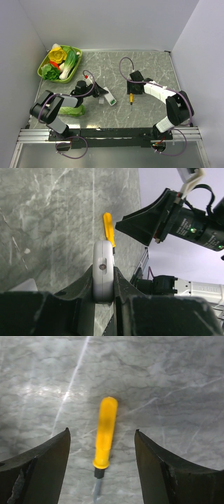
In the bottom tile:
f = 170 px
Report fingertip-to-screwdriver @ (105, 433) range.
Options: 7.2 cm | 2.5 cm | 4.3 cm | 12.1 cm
2.5 cm
